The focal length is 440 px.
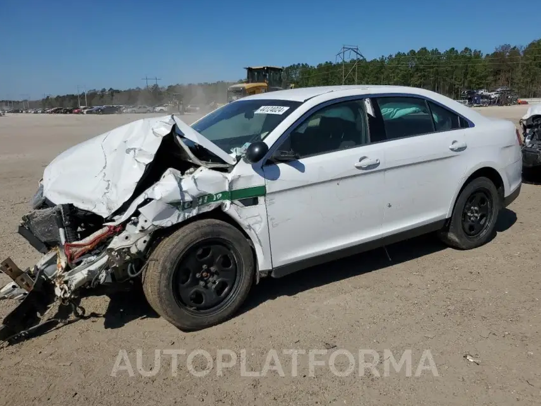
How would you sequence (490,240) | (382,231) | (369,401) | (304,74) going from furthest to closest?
(304,74), (490,240), (382,231), (369,401)

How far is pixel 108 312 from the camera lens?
3.77 m

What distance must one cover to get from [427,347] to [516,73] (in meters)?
83.8

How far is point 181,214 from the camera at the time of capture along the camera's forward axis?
322 centimetres

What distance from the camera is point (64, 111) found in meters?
75.1

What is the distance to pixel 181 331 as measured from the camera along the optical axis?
11.3ft

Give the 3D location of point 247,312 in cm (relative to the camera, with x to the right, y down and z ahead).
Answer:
(-19, 92, 371)

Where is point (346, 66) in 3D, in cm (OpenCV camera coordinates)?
(1151, -2072, 6739)

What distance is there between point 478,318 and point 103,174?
3.17 metres

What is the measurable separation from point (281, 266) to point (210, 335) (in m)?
0.79

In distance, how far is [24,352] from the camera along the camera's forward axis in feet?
10.6

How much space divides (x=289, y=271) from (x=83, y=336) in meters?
1.68

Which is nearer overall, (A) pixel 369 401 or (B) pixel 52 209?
(A) pixel 369 401

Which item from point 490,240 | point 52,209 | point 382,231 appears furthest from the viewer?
point 490,240

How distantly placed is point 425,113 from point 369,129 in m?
0.83

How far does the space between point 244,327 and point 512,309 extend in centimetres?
223

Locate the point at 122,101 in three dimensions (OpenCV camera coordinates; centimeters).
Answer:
(-2439, -1672, 7334)

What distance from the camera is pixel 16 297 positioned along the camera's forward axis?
133 inches

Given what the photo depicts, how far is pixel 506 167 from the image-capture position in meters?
4.96

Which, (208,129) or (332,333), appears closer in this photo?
(332,333)

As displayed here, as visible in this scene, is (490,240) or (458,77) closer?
(490,240)

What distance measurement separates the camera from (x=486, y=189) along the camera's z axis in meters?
4.85

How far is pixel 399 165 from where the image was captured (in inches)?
162
